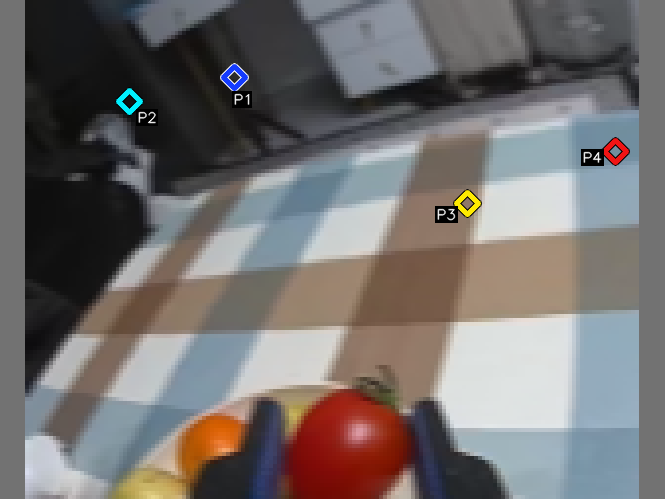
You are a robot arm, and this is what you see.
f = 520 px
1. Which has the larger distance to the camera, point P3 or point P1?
point P1
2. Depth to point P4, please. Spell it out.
thirty-six centimetres
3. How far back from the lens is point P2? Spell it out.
two hundred forty-three centimetres
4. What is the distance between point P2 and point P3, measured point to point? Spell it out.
two hundred forty-five centimetres
